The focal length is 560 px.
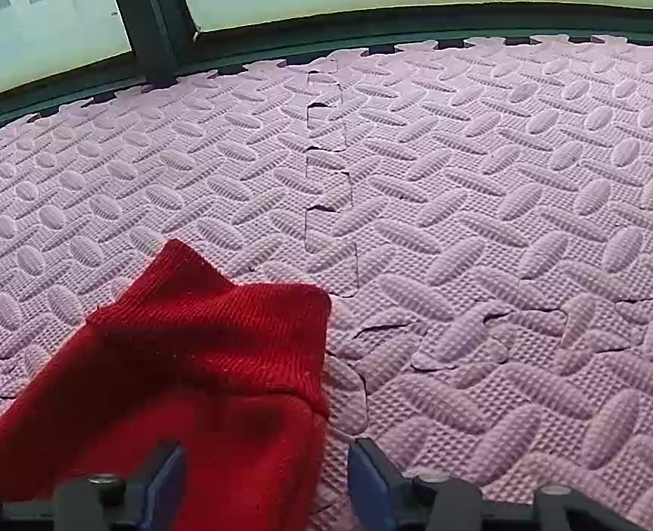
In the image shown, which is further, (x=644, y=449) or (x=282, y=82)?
(x=282, y=82)

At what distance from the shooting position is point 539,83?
0.338m

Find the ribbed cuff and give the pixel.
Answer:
(220, 324)

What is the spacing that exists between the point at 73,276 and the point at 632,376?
256 mm

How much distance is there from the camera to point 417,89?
34.9 centimetres

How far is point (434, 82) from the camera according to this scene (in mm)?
352

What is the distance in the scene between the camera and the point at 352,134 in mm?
320

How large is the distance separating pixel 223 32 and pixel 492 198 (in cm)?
30.2

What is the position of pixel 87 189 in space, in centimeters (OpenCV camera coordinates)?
(-14.6, -4.9, 32.5)

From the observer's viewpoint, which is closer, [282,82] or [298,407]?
[298,407]

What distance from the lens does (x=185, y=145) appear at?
340 mm

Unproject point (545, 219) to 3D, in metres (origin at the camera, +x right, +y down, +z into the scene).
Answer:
(0.100, -0.022, 0.243)

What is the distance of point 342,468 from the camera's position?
0.165m

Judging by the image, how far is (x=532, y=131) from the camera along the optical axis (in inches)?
11.72

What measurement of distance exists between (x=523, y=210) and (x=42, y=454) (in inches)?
8.74

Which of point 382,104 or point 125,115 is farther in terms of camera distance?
point 125,115

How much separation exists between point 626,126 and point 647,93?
5.2 cm

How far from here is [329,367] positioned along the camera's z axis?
0.657 ft
